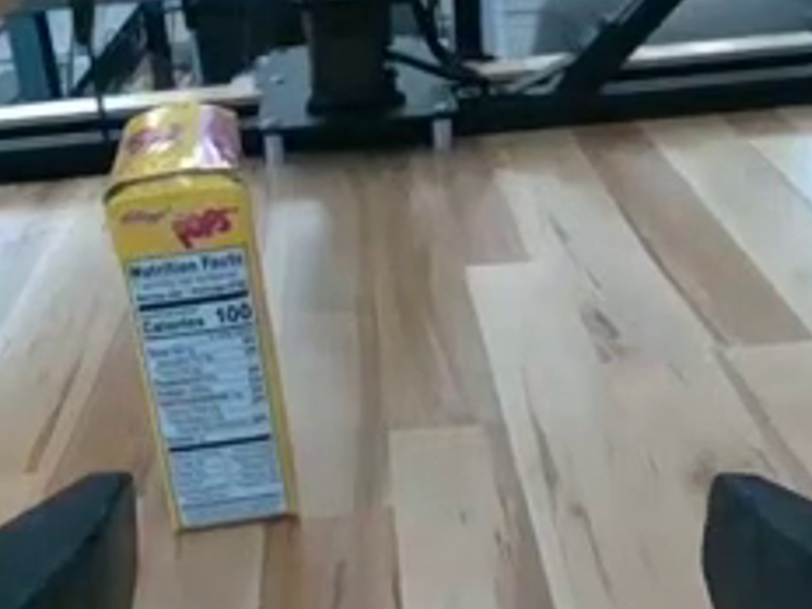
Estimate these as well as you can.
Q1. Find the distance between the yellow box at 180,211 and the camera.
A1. 33.2 cm

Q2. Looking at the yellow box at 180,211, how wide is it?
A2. 3.9 cm

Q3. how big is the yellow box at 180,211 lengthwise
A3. 13.9 cm

